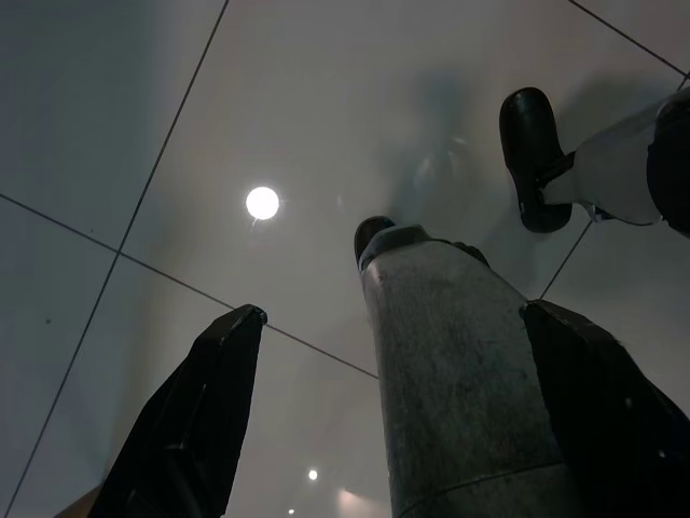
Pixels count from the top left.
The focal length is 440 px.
Does point <575, 226> appear closer to the camera than point <672, 119> in this picture?
Answer: Nope.
Please estimate how far point <672, 119> lies from point <647, 121>. Reply in plain English.
Answer: ~4.2 cm
Where along the depth axis is point <446, 225>, counting from the camera? Reply in plain English.
Answer: Its depth is about 63.8 cm.
